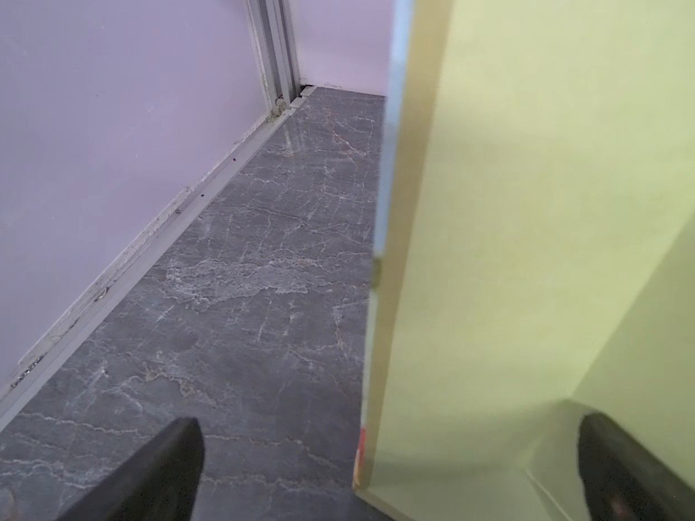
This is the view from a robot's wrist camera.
(1) Does the gap between the lens and the spot at pixel 240,117 exceed 250 mm? Reply YES or NO.
Solution: YES
(2) Camera distance of the spot at pixel 242,333 (mm)? Reply in plain English.
Solution: The depth is 236 mm.
(3) Does the spot at pixel 593,466 fall at a range of less than 45 mm from the camera? Reply YES or NO.
Solution: NO
(4) The spot at pixel 314,453 is how far from the camera (mm)? Reply in plain English.
Solution: 189 mm from the camera.
(5) What's the straight distance from the spot at pixel 314,453 over to the spot at pixel 354,517 (mm)? Reply in plain English.
Solution: Best guess: 31 mm.
(6) how far away is the spot at pixel 227,227 from the camera in this shot
(Unit: mm) Reply in plain English.
Solution: It's 296 mm away.
(7) How far off is the spot at pixel 354,517 from whoever took this picture (mm)? Reply in plain English.
Solution: 172 mm.
